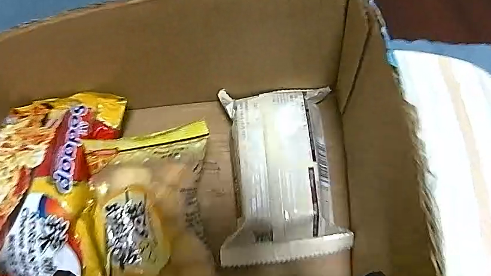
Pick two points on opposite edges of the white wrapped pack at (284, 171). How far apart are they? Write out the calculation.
Actual size ≈ 10.4 cm
Opposite edges: (282, 90), (287, 262)
Apparent size = √((287 - 282)² + (262 - 90)²) = 172 px
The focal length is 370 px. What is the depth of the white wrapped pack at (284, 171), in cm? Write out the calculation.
Depth = focal length · actual size / apparent size = 370 · 10.4 / 172 = 22.4 cm
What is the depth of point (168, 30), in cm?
19.7
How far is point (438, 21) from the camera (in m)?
1.191
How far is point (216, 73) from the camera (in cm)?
23.3
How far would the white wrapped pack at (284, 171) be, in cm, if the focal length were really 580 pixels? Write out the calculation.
Depth = focal length · actual size / apparent size = 580 · 10.4 / 172 = 35.1 cm
